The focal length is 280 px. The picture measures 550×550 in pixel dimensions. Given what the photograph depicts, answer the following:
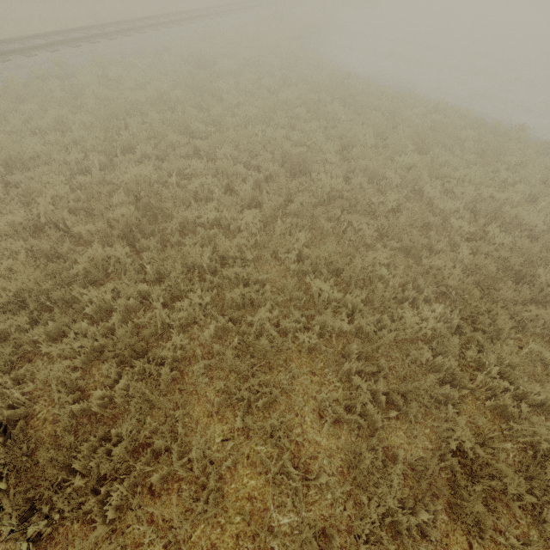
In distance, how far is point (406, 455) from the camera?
3566 mm

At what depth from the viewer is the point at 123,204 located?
5.81 m

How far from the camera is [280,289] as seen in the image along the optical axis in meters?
5.15

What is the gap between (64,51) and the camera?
11.4 m

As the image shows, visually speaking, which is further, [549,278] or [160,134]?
[160,134]

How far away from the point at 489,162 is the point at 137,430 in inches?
442

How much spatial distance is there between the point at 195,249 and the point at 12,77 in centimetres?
1004

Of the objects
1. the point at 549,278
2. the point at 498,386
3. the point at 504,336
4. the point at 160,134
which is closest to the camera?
the point at 498,386

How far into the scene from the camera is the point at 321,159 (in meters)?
7.84

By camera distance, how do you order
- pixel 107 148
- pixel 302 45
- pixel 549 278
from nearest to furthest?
pixel 549 278, pixel 107 148, pixel 302 45

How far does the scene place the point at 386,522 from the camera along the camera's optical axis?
298 cm

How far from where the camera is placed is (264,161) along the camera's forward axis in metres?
7.54

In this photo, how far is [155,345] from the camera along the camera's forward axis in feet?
14.1

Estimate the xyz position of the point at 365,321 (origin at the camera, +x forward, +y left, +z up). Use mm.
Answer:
(4469, -1473, -761)

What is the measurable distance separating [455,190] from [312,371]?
6132 millimetres

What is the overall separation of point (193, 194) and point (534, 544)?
7.83 m

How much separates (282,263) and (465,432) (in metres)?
3.77

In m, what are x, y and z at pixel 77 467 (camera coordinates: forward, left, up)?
(3.00, 2.15, -2.10)

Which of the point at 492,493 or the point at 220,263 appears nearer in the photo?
the point at 492,493

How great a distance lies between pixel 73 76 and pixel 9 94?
9.50 feet

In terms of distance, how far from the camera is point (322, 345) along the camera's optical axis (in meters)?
4.16
